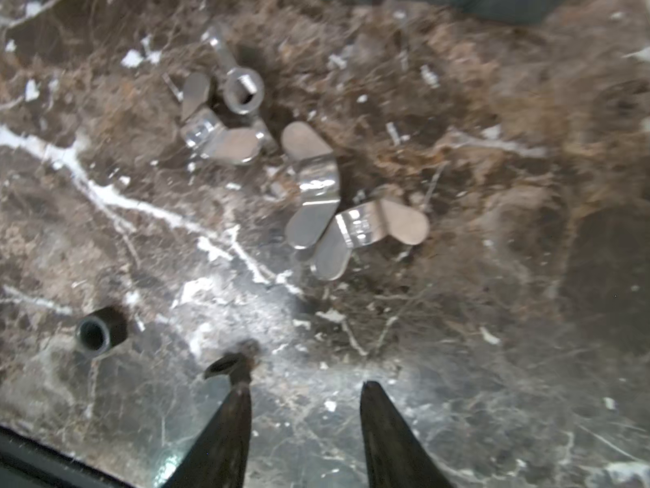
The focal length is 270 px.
How far do you reckon the lone black nut located at 94,333 is from the surface at 349,189 in inches?
~6.0 inches
The lone black nut located at 94,333 — depth in inches?
~5.5 inches
Quick one: depth of the surface at 424,369 in inches?
~5.4 inches
Tell me the distance from the viewpoint to the surface at 395,256. Report lengths in inches.
~5.2 inches
How far does the camera sit from the surface at 297,99 in inches?
~5.1 inches
Can you tell how far the surface at 190,364 is from the camera in inches?
~5.7 inches
how far away is the surface at 190,364 from the surface at 424,369
Report lengths in inches.
~4.8 inches
Estimate the distance between the camera and the surface at 396,128. Report lengths in inches.
~5.0 inches
